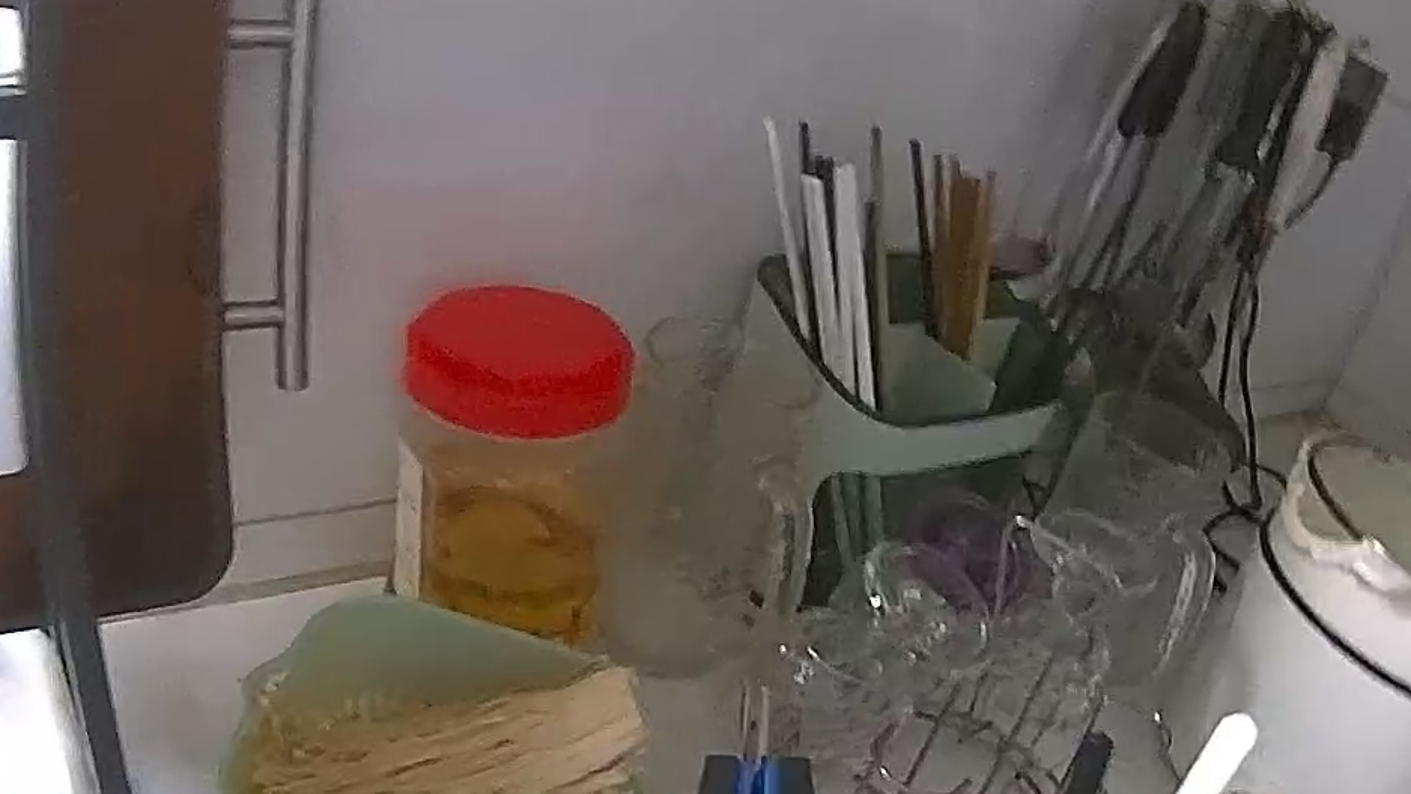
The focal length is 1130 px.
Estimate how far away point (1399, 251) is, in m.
1.022
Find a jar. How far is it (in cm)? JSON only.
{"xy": [513, 375], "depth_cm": 40.9}
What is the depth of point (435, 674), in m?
0.437
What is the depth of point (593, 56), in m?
0.439
